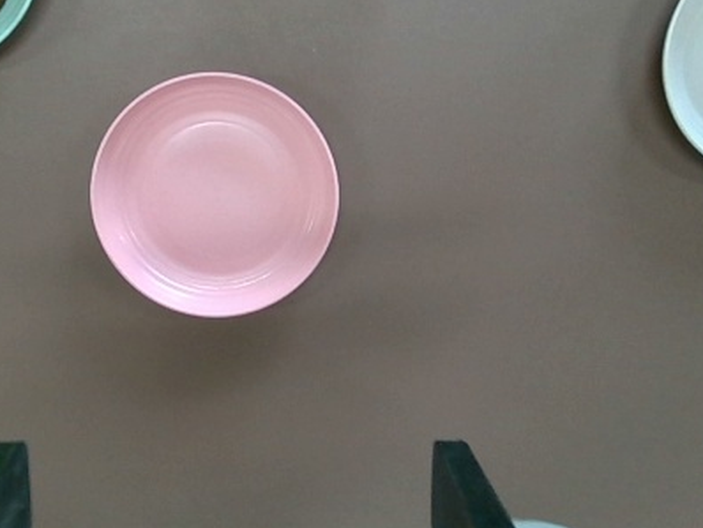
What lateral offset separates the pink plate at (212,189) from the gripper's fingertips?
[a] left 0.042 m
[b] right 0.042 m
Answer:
[a] left 0.042 m
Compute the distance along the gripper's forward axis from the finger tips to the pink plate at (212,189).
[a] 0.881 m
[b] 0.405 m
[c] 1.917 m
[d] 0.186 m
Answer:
[b] 0.405 m
